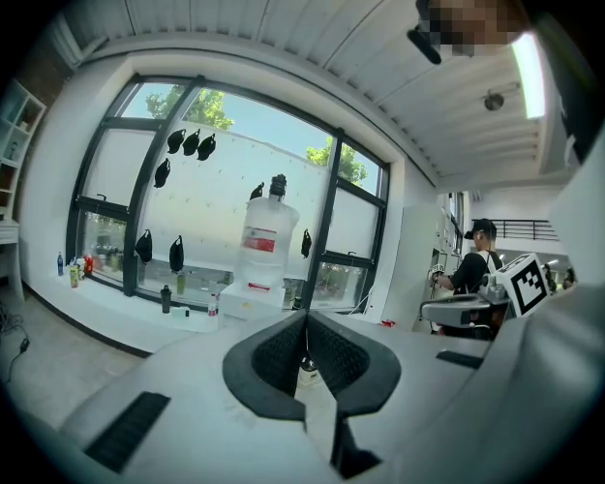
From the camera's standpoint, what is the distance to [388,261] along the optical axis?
5.425 feet

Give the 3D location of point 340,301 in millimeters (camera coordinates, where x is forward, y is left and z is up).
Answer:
(1776, -486, -769)

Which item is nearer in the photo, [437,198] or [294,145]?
[294,145]

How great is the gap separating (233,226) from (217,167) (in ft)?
1.762

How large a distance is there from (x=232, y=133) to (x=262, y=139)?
29.4 centimetres

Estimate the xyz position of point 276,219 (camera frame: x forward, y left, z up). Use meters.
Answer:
(0.679, 0.123, 0.108)

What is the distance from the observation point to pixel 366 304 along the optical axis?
177.1cm

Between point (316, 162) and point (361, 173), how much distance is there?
0.700 meters

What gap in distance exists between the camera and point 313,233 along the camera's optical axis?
1.486m

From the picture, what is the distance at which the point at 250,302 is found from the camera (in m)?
0.614

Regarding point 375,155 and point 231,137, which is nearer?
point 231,137

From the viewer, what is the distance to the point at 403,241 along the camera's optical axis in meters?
1.540

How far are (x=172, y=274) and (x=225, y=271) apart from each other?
469mm

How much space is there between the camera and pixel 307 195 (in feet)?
4.751

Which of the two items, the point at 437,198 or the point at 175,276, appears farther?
the point at 437,198

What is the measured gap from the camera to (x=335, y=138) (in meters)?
1.497

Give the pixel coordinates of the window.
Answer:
[195,197]

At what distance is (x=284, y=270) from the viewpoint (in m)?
0.738
